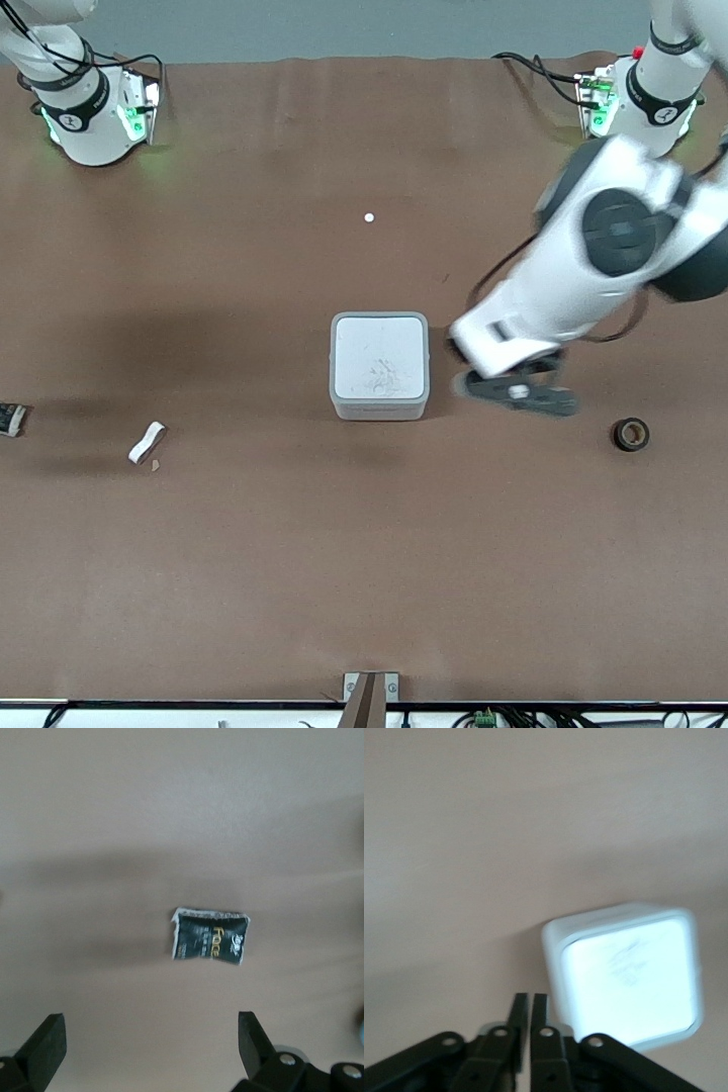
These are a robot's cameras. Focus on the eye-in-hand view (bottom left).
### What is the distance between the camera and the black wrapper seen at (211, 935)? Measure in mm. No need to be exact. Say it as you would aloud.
three hundred twenty millimetres

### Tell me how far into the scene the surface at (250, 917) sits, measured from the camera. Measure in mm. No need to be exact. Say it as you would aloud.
three hundred thirty-three millimetres

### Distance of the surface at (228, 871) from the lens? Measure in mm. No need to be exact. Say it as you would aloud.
three hundred eighteen millimetres

